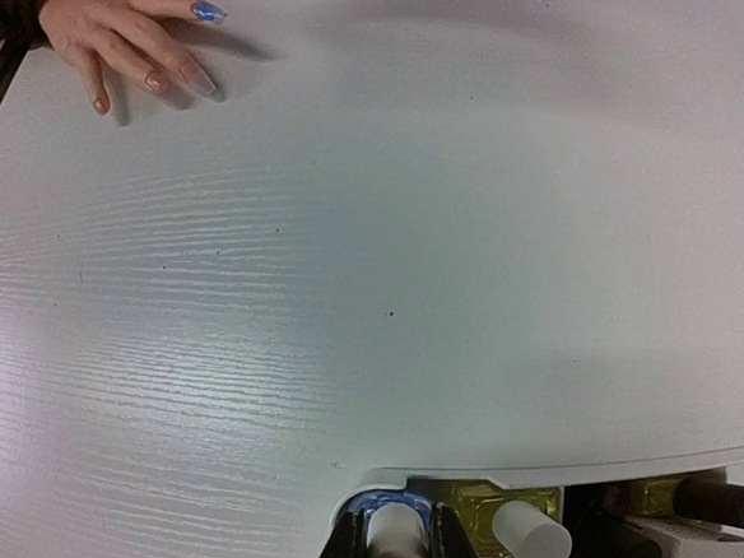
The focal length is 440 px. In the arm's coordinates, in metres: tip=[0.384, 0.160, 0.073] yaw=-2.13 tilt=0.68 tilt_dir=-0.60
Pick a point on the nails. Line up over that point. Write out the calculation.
Nails: at (156, 80)
Spot straight below the gripper: (395, 530)
Gap right in the picture ≈ -0.124 m
Gap up in the picture ≈ 0.190 m
Picture right, in the arm's axes = (cos(yaw), sin(yaw)) = (cos(-2.13), sin(-2.13)) = (-0.531, -0.848)
Picture up, in the arm's axes = (-sin(yaw), cos(yaw)) = (0.848, -0.531)
Move = gap right × picture right + gap up × picture up = -0.124 × (-0.531, -0.848) + 0.190 × (0.848, -0.531) = (0.227, 0.004) m
Target = tip + move = (0.384, 0.160) + (0.227, 0.004) = (0.611, 0.164) m
Length of the move = √(0.227² + 0.004²) = 0.227 m
Already lined up (within 0.02 m)? 0.227 ≥ 0.02, so no
